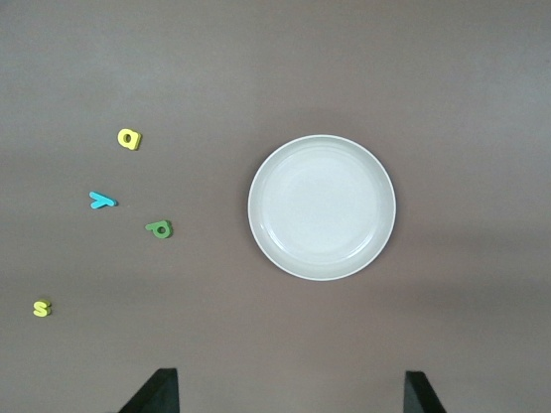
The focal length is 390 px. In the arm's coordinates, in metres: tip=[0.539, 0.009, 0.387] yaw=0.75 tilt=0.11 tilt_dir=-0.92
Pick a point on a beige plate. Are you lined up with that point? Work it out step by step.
Beige plate: at (322, 206)
Spot straight below the gripper: (312, 221)
Gap right in the picture ≈ 0.013 m
Gap up in the picture ≈ 0.020 m
Picture right, in the arm's axes = (cos(yaw), sin(yaw)) = (cos(0.75), sin(0.75)) = (0.732, 0.682)
Picture up, in the arm's axes = (-sin(yaw), cos(yaw)) = (-0.682, 0.732)
Move = gap right * picture right + gap up * picture up = 0.013 * (0.732, 0.682) + 0.020 * (-0.682, 0.732) = (-0.004, 0.024) m
Target = tip + move = (0.539, 0.009) + (-0.004, 0.024) = (0.535, 0.033) m
Distance to move = sqrt((-0.004)^2 + 0.024^2) = 0.024 m
Lined up (within 0.02 m)? 0.024 >= 0.02, so no
